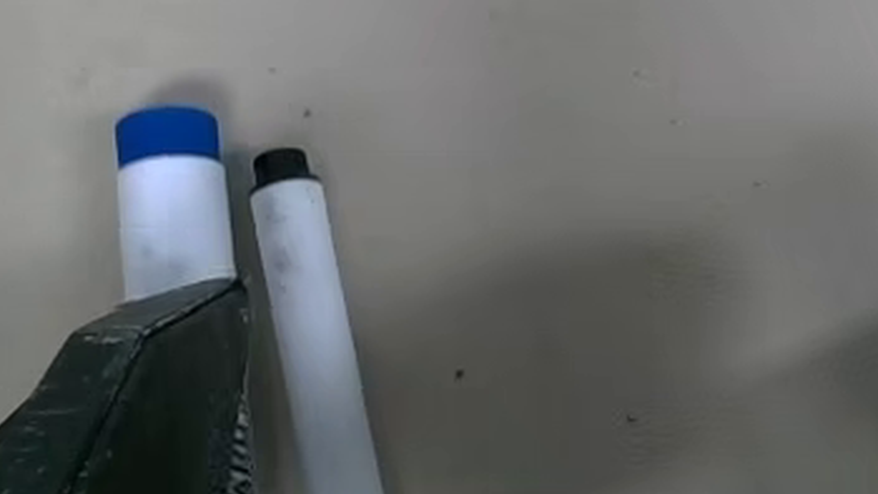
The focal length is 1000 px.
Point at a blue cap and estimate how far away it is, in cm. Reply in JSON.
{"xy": [156, 131], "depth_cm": 11.7}
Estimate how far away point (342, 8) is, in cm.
13.5
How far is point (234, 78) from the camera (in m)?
0.133
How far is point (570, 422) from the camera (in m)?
0.121
